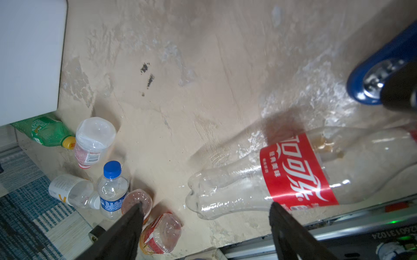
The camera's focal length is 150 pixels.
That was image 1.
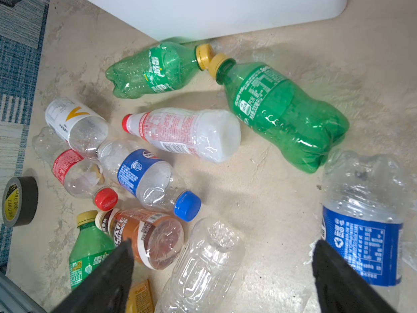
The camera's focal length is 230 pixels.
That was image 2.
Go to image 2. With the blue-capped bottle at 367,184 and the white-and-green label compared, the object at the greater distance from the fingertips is the white-and-green label.
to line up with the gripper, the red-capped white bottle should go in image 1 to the left.
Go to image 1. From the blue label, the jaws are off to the right as seen in the photo.
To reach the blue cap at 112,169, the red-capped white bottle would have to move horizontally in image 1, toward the left.
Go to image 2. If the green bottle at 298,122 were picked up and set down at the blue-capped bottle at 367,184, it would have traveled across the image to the right.
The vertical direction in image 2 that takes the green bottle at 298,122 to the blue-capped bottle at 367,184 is down.
